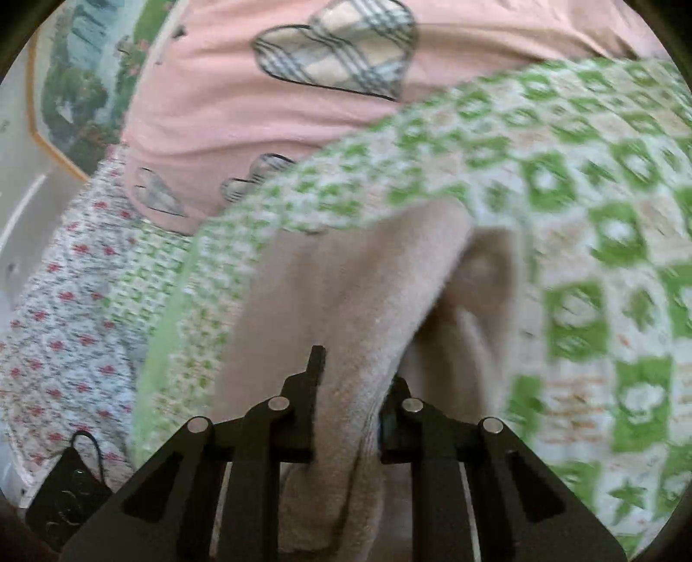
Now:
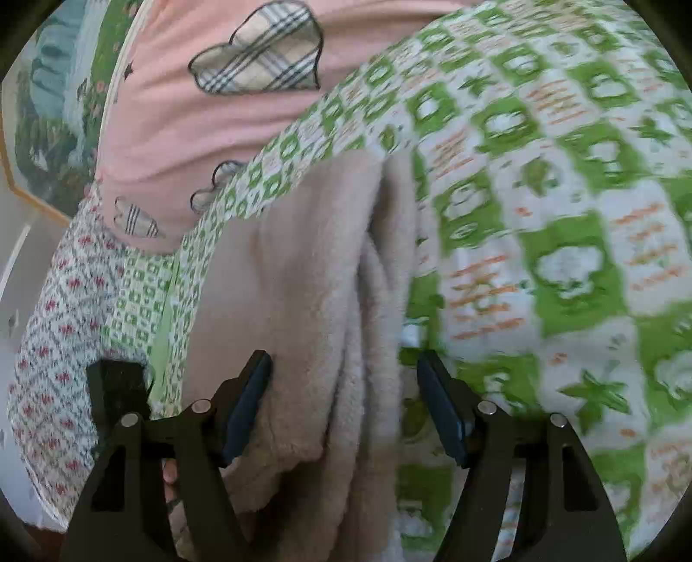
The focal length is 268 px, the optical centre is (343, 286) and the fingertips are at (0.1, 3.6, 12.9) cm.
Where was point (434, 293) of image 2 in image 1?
[533, 396]
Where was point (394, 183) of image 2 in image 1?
[510, 262]
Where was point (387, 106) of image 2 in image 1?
[497, 159]
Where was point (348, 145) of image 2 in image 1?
[445, 188]
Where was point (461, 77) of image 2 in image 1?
[580, 155]
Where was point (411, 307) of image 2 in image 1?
[509, 404]
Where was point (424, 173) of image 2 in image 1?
[532, 255]
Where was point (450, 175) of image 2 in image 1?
[562, 271]
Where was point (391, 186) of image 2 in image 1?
[507, 265]
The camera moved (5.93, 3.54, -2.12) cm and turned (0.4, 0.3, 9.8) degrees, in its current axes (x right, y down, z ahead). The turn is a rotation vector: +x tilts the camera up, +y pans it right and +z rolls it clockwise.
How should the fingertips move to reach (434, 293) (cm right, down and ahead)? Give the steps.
Match in image 1: (533, 396)
Lens distortion: too large to triangulate
Depth ≈ 12.0 cm
Right of the camera = (x - centre x) * depth / focal length = (434 - 343) * 12.0 / 268 = 4.1 cm
Down from the camera = (y - centre y) * depth / focal length = (293 - 286) * 12.0 / 268 = 0.3 cm
Offset = (right, down, depth) - fingertips = (4.1, 0.3, 12.0) - (0.1, 3.6, 12.9) = (4.0, -3.3, -0.9) cm
Between the fingers? no
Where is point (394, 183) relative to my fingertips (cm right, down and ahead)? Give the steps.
Match in image 1: (510, 262)
Lens distortion: too large to triangulate
Depth ≈ 14.6 cm
Right of the camera ≈ 3.0 cm
Down from the camera ≈ -6.0 cm
Offset = (right, down, depth) - fingertips = (3.0, -6.0, 14.6) - (0.1, 3.6, 12.9) = (2.9, -9.6, 1.7) cm
Between the fingers? no
